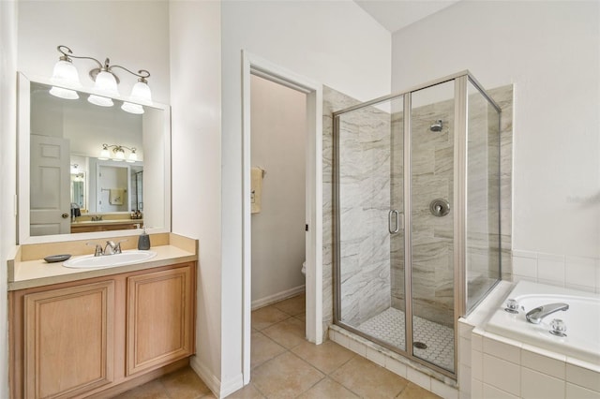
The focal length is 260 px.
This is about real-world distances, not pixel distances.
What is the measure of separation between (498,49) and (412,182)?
1.42 metres

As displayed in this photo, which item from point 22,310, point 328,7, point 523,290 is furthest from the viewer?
point 328,7

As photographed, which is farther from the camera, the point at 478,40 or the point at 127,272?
the point at 478,40

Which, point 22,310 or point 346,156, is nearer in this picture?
point 22,310

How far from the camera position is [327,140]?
226cm

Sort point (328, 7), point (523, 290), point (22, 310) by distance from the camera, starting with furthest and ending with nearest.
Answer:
point (328, 7) > point (523, 290) > point (22, 310)

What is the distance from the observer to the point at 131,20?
2027 mm

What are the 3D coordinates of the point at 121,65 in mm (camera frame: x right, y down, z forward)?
(-1345, -1013, 1995)

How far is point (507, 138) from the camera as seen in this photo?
6.97 feet

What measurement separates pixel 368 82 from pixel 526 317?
2245mm

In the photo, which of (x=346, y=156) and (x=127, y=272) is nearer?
(x=127, y=272)

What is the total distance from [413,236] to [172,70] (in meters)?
2.32

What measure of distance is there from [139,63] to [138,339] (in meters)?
1.99

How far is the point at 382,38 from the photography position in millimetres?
2834

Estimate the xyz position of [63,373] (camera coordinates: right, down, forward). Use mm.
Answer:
(-1255, 922, 1404)

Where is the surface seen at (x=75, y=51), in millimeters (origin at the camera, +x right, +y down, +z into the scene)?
(-1528, -1011, 1803)

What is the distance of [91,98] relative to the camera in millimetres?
1872

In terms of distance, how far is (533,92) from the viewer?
79.7 inches

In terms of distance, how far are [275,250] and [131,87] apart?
205 cm

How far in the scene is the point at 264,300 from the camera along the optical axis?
2.94 meters

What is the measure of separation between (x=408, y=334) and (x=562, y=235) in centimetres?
132

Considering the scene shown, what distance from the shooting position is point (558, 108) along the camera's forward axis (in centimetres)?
193

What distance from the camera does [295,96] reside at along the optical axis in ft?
10.8
